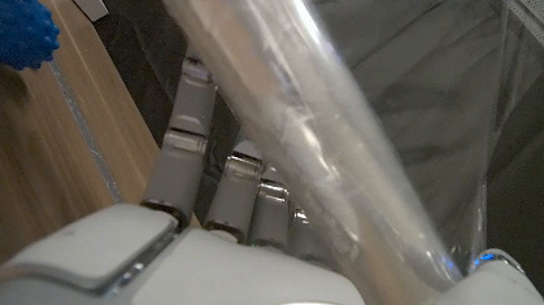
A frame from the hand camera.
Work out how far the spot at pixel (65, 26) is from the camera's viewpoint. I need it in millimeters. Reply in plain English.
The depth of the spot at pixel (65, 26) is 556 mm.
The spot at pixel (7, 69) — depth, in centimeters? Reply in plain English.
The camera is separated from the spot at pixel (7, 69) by 29.5 cm.
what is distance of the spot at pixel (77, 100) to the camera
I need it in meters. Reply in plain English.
The spot at pixel (77, 100) lies at roughly 0.397 m from the camera.
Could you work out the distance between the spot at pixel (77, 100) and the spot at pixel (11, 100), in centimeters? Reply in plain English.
Between the spot at pixel (77, 100) and the spot at pixel (11, 100), the distance is 13.1 cm.
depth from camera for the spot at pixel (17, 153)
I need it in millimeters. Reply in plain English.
In this image, the depth of the spot at pixel (17, 153) is roughly 235 mm.
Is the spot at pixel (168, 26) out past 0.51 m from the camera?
yes
